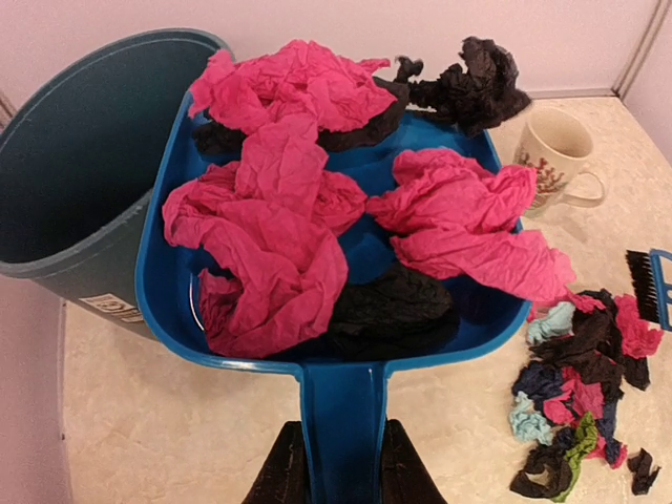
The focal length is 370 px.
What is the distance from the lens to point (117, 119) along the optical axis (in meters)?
0.325

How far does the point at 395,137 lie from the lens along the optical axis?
0.454 ft

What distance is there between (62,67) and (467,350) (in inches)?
22.74

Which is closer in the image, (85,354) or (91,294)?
(91,294)

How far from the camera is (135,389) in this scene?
0.389m

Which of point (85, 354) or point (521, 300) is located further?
point (85, 354)

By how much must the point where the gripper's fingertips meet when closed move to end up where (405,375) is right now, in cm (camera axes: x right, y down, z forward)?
(7.4, 8.4, 29.4)

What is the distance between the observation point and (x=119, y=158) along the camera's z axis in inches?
14.01

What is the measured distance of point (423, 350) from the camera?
0.322 ft

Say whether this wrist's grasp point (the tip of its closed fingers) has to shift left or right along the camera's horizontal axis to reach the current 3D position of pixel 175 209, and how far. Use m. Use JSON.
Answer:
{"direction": "left", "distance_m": 0.049}

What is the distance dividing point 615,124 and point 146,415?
93.3cm

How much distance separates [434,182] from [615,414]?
44.0cm

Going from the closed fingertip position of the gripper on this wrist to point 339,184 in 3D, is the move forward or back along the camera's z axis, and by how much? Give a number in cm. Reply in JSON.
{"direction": "forward", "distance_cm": 2.4}

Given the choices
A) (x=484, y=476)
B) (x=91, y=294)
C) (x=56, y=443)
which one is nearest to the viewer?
(x=91, y=294)

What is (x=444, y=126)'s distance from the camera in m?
0.138

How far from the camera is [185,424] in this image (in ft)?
1.212

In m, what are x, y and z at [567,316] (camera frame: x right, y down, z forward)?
(0.266, 0.074, 0.367)

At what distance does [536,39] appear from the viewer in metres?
0.518

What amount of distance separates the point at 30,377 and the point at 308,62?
535 mm

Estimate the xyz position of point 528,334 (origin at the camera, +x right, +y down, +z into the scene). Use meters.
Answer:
(0.223, 0.095, 0.387)

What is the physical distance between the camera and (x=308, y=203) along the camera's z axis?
0.102 metres

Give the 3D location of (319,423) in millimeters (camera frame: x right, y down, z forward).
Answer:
(-4, 41, 82)

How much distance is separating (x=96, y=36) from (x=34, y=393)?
0.486m

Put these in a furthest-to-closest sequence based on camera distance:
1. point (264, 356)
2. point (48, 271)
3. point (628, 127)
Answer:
1. point (628, 127)
2. point (48, 271)
3. point (264, 356)

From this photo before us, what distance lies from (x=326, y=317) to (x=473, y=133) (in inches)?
3.64

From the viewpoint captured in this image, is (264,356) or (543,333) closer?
(264,356)

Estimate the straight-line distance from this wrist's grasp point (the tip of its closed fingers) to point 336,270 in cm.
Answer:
4.6
